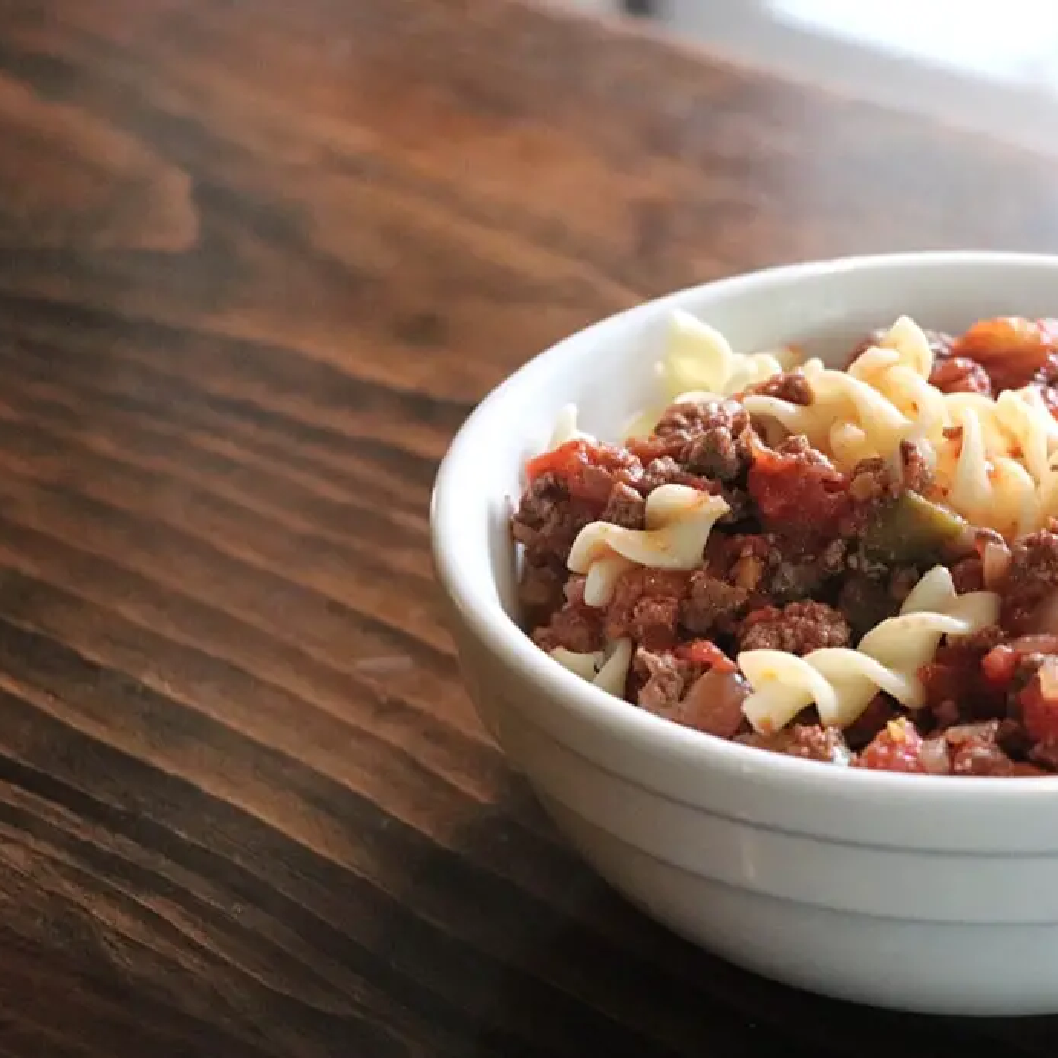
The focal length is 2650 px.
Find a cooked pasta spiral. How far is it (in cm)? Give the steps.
Location: (865, 663)
Edges: (746, 714), (997, 597)
Size in pixels = √((997 - 746)² + (714 - 597)²) = 277 px
True size ≈ 3.6 cm
Depth = focal length × true size / size in pixels = 2650 × 3.6 / 277 = 34.4 cm
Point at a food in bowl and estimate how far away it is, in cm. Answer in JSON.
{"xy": [963, 556], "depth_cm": 35.9}
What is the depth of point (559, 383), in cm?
40.5
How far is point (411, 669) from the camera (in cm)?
41.0
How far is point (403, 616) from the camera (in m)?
0.42
